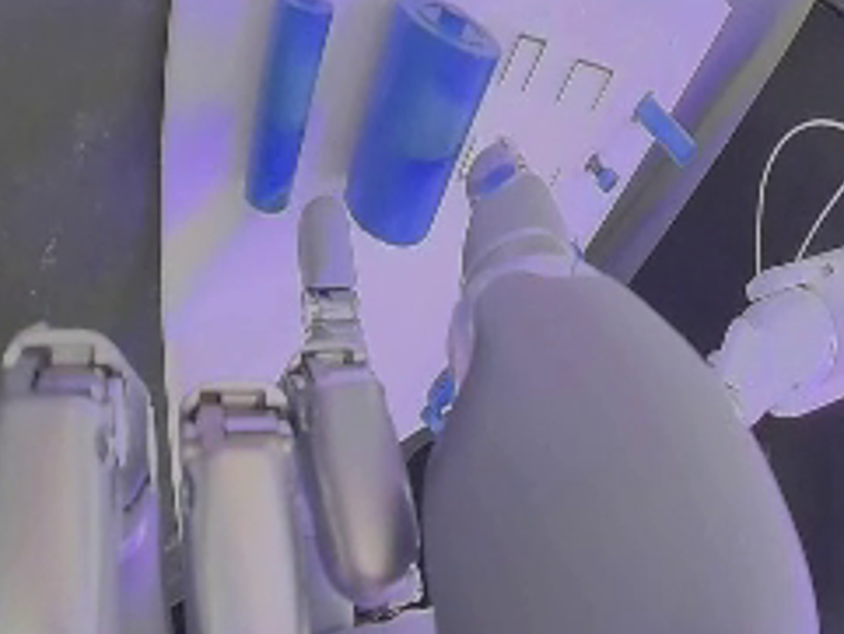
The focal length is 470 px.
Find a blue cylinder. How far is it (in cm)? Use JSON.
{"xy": [436, 68], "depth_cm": 11.7}
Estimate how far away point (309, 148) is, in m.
0.14
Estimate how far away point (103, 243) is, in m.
0.12
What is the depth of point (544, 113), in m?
0.19
